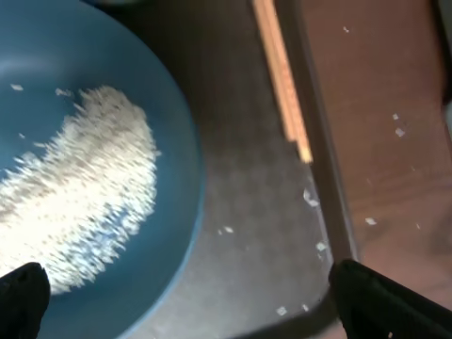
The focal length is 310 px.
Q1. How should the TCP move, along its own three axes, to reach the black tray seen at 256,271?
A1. Right 5.2 centimetres, down 9.3 centimetres, forward 9.8 centimetres

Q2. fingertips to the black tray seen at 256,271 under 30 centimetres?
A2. Yep

